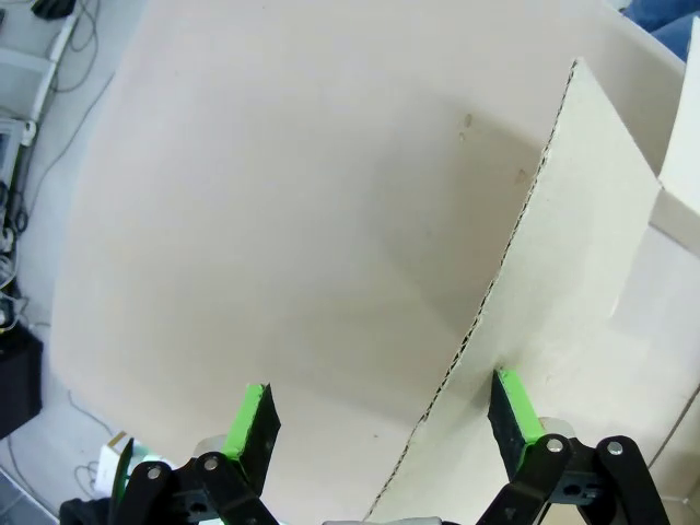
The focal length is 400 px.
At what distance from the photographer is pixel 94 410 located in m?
0.377

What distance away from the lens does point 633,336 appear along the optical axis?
284 millimetres

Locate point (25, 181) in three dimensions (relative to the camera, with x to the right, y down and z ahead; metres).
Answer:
(-1.373, -0.370, 1.249)

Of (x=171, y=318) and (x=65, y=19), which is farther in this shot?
(x=65, y=19)

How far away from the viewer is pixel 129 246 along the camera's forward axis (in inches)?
13.11

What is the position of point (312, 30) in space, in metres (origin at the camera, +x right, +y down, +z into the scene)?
(-0.030, -0.193, 0.280)

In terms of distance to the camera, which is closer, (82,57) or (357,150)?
(357,150)

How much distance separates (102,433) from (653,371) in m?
1.935

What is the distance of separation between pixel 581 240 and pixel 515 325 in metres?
0.045

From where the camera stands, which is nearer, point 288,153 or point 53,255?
point 288,153

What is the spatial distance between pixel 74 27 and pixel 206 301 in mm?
1623

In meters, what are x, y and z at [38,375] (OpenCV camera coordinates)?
(-1.473, 0.508, 1.417)

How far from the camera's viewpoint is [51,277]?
1.299m

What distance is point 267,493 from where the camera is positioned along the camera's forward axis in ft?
1.186

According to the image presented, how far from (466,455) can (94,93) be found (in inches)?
62.18

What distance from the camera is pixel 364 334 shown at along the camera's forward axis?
1.042 feet

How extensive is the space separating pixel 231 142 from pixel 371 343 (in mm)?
201

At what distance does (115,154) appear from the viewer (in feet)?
1.051

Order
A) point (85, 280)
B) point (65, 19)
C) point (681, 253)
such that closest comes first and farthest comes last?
1. point (681, 253)
2. point (85, 280)
3. point (65, 19)

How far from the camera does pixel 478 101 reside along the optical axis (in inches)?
10.82

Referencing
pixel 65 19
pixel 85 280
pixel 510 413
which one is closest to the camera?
pixel 510 413

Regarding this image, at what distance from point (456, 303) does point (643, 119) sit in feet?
0.764

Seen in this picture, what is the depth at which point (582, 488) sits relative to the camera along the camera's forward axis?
8.5 centimetres
